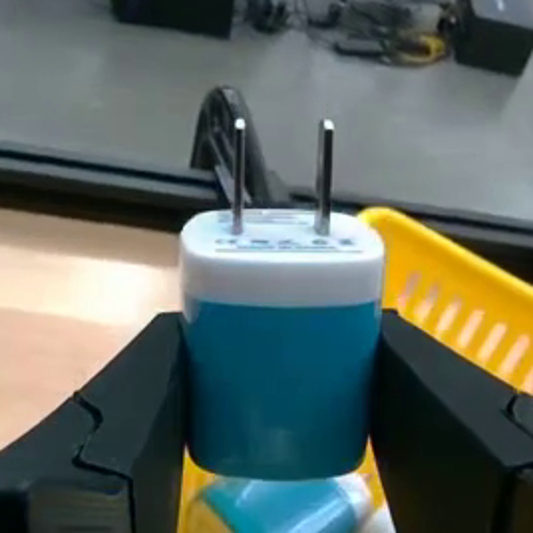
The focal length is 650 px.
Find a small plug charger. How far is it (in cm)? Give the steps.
Location: (281, 265)
Edges: (183, 300), (380, 300)
Apparent size = 380 - 183 = 197 px
Actual size ≈ 2.8 cm
Depth = focal length × actual size / apparent size = 650 × 2.8 / 197 = 9.2 cm
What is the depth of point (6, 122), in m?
1.900
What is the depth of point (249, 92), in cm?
230.0
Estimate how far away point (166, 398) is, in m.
0.078
